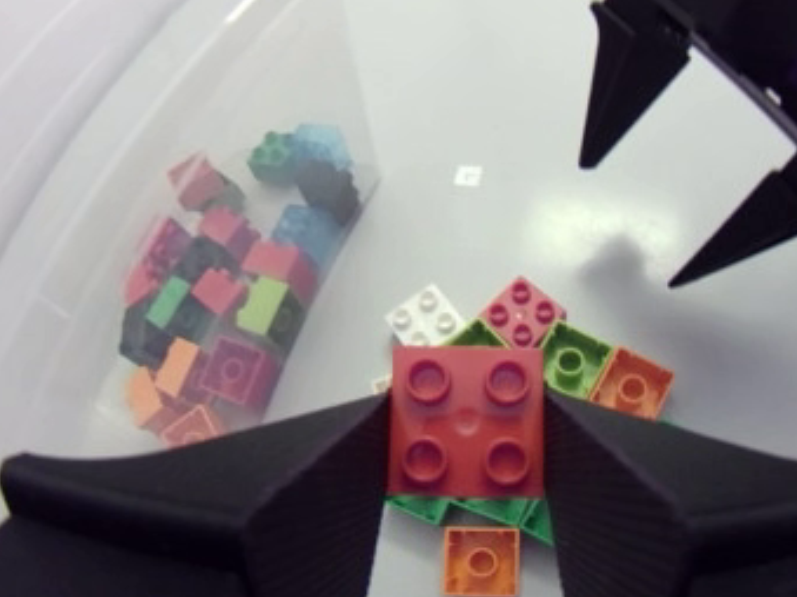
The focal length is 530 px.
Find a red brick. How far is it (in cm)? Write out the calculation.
Position in the image: (469, 419)
Edges: (465, 346), (465, 499)
Size in the image = 499 − 346 = 153 px
Real size ≈ 3.0 cm
Depth = focal length × real size ÷ size in the image = 530 × 3.0 ÷ 153 = 10.4 cm
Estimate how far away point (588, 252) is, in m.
0.292
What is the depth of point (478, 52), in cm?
39.7
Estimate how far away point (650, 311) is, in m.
0.269
